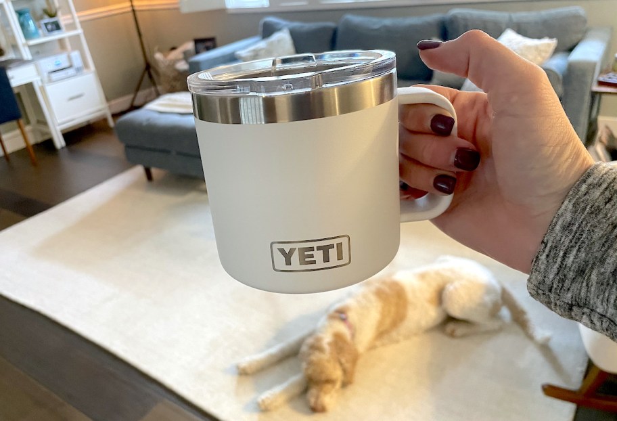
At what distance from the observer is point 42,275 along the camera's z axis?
229 cm

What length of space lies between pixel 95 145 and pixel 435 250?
3056mm

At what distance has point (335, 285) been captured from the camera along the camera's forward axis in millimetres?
463

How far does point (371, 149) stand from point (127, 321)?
68.8 inches

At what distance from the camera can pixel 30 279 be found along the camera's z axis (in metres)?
2.27

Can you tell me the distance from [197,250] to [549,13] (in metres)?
2.21

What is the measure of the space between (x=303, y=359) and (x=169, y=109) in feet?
6.61

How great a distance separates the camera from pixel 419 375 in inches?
60.4

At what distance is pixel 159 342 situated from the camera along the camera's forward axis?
179 centimetres

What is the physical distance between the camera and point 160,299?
6.61 feet

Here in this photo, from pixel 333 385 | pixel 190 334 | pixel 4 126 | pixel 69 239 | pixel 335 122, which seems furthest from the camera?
pixel 4 126

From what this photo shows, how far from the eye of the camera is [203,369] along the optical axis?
1646mm

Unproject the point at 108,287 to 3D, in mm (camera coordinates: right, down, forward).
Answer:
(-899, 348, 2133)

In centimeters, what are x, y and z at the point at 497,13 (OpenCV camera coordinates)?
(103, -108, 259)

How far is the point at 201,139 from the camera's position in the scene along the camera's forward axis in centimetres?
45

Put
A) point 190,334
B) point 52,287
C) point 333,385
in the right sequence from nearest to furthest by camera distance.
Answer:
point 333,385
point 190,334
point 52,287

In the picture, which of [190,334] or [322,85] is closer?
[322,85]

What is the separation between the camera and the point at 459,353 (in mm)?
1604

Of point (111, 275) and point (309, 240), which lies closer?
point (309, 240)

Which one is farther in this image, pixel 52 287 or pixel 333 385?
pixel 52 287

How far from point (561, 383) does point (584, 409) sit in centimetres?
9

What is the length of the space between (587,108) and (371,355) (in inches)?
60.3

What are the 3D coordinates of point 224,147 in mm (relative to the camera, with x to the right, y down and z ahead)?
(-76, -57, 425)
